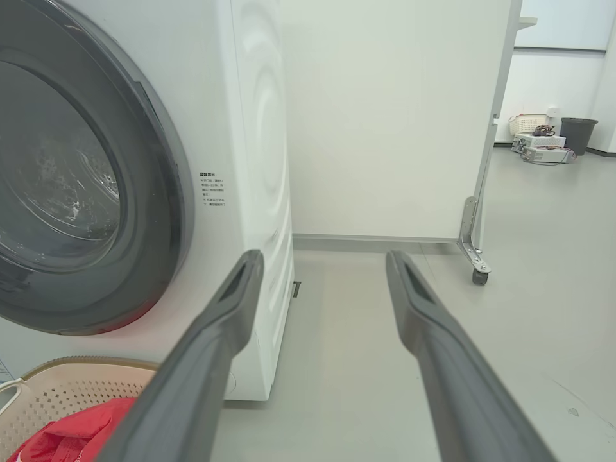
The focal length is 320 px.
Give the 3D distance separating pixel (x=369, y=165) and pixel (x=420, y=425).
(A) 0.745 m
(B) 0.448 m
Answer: A
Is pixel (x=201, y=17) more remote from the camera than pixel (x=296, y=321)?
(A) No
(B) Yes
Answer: A
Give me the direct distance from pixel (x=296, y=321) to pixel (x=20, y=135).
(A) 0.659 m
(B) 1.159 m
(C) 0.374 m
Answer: A
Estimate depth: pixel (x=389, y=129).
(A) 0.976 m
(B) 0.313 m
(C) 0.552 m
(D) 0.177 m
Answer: A
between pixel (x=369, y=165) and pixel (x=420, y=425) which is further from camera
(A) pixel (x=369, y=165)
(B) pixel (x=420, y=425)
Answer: A
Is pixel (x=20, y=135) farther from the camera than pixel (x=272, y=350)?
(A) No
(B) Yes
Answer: A
